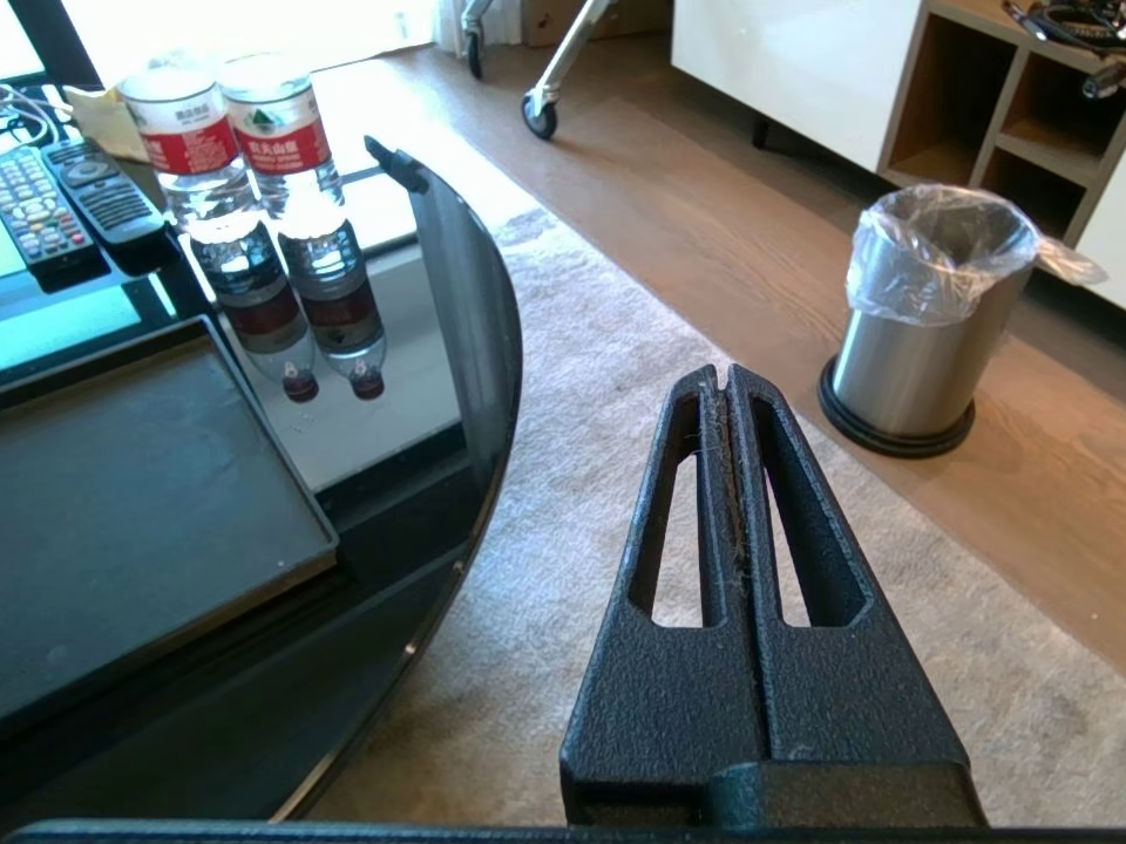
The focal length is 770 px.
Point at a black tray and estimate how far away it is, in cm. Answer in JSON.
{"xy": [82, 517], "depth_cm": 41.6}
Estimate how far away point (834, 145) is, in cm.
146.8
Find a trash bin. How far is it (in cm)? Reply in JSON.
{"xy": [922, 324], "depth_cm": 88.4}
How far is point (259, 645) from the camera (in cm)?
37.4
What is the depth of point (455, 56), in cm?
201.0
